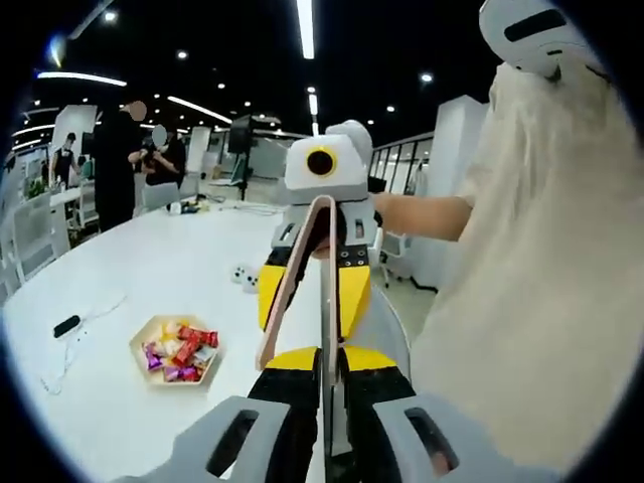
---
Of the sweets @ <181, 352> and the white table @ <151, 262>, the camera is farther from the white table.
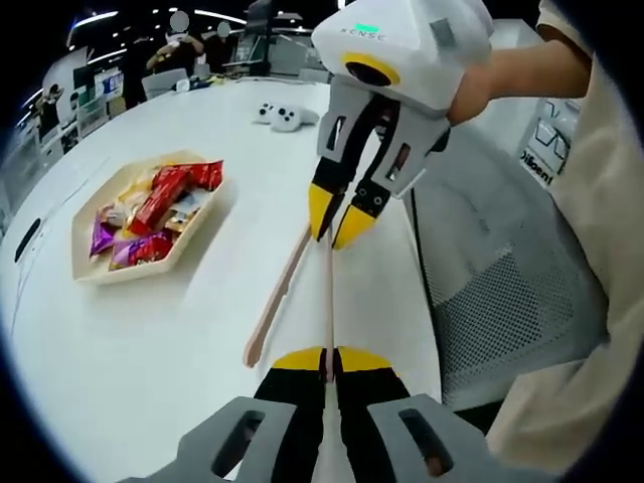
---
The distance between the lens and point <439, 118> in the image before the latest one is 233 centimeters.
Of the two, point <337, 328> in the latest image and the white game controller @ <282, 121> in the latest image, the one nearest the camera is point <337, 328> in the latest image.
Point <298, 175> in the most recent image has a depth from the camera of 28 centimeters.
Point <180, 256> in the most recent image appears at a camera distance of 16 centimeters.
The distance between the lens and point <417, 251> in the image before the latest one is 250 centimeters.
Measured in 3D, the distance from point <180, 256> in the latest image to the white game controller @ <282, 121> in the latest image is 34 centimeters.
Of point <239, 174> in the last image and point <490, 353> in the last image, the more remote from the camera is point <239, 174> in the last image.
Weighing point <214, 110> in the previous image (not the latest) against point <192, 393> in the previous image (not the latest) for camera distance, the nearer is point <192, 393> in the previous image (not the latest).
